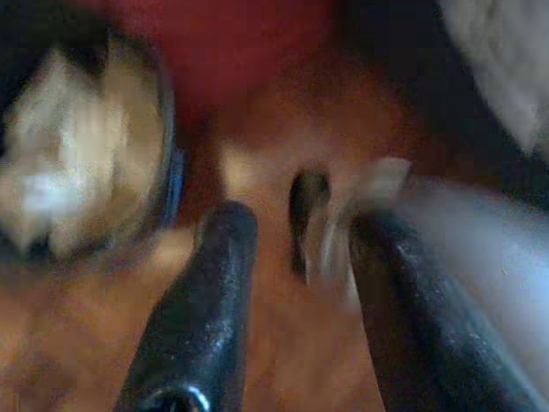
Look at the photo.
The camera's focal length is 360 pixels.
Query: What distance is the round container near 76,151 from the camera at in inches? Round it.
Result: Roughly 18 inches.
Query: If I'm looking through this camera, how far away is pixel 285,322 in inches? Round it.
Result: Roughly 25 inches.
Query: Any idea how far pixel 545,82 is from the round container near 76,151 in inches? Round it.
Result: Roughly 22 inches.
